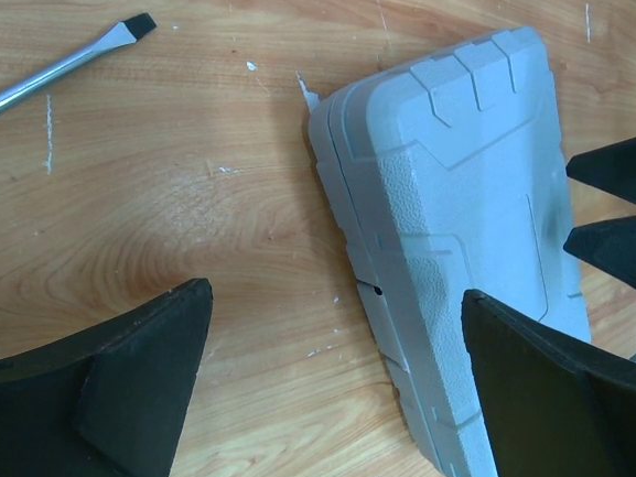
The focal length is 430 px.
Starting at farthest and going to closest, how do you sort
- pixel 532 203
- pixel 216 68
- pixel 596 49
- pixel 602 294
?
pixel 602 294
pixel 596 49
pixel 532 203
pixel 216 68

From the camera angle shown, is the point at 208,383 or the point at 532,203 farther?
the point at 532,203

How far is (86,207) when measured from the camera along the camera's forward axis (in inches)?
5.31

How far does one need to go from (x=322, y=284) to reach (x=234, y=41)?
0.335 feet

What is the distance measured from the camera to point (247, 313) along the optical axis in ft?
0.56

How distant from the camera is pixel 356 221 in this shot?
16.5cm

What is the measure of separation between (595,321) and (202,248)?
34.9 cm

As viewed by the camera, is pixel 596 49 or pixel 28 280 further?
pixel 596 49

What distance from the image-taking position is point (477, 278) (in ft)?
0.56

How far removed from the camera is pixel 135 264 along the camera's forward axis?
0.14 meters

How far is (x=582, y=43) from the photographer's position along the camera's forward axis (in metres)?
0.30

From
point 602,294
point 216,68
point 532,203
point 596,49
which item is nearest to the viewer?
point 216,68

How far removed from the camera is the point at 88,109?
133 mm

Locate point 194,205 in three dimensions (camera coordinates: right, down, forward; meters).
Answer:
(-0.043, -0.012, 0.154)

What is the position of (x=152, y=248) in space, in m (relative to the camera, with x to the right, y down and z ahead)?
(-0.056, 0.003, 0.147)

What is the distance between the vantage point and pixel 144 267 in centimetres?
14.6

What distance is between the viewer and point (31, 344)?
0.426ft

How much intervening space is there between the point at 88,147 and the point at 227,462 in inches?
4.99

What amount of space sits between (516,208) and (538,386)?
111 millimetres

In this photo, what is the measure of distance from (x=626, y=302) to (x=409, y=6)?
14.10 inches

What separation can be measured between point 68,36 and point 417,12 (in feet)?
0.50

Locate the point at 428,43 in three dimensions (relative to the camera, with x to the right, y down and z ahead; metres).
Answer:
(0.055, -0.097, 0.212)
